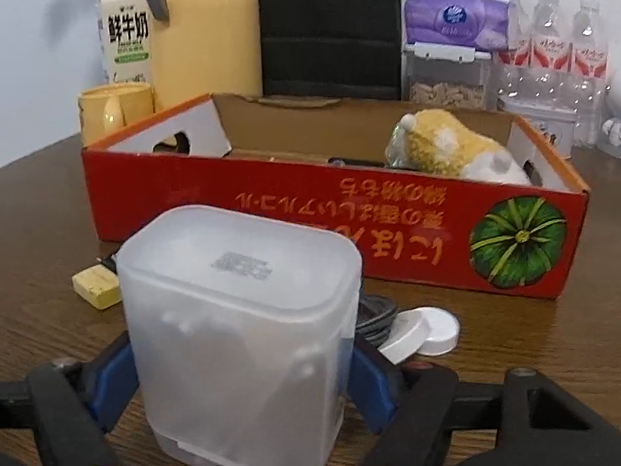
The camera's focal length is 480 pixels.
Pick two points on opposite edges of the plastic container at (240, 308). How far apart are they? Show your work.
True size ≈ 5.5 cm
Opposite edges: (128, 327), (350, 356)
Size in pixels = √((350 − 128)² + (356 − 327)²) = 224 px
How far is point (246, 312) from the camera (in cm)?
9.9
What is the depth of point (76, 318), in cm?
25.6
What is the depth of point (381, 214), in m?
0.258
